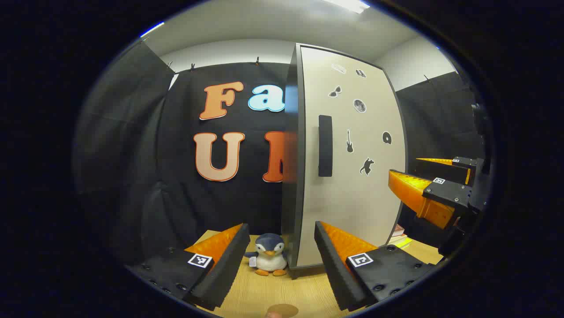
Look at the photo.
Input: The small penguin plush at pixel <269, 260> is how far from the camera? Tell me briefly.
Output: 39.9 cm from the camera.
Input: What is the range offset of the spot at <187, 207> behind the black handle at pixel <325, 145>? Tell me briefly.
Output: Approximately 45.7 cm.
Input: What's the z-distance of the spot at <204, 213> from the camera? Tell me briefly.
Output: Around 75.4 cm.
